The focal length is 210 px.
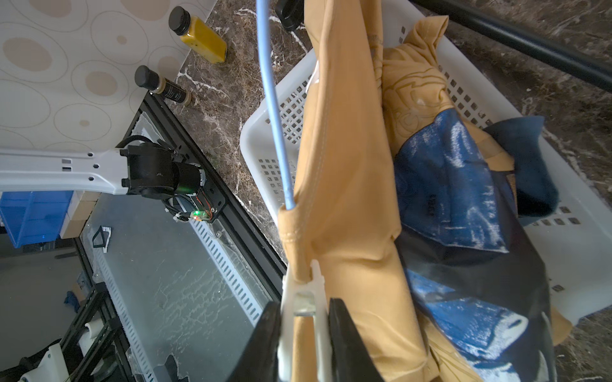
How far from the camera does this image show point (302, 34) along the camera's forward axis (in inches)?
15.84

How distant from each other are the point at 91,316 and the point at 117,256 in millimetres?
201

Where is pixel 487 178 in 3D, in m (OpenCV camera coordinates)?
(0.109, -0.006, 0.127)

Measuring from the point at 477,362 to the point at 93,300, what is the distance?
0.891m

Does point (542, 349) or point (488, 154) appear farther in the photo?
point (488, 154)

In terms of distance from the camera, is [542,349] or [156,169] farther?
[156,169]

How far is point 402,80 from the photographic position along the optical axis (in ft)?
0.596

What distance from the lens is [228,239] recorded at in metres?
0.451

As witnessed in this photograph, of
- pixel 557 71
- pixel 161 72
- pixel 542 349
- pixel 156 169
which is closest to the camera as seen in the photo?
pixel 542 349

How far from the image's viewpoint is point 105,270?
0.633m

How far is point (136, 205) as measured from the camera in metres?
0.585

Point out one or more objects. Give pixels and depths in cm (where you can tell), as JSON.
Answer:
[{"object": "hanger", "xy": [269, 99]}, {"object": "yellow shirt", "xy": [344, 166]}, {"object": "basket", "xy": [258, 155], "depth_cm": 32.0}, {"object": "blue shirts", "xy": [447, 172], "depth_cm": 14.6}]

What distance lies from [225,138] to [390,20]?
0.362 meters

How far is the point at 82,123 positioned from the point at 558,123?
0.915 m

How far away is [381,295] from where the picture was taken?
5.27 inches

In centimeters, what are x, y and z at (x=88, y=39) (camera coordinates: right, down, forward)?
(-45.7, -29.5, 44.9)

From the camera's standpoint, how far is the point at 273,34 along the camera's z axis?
42.8cm

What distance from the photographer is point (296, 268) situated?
8.7cm
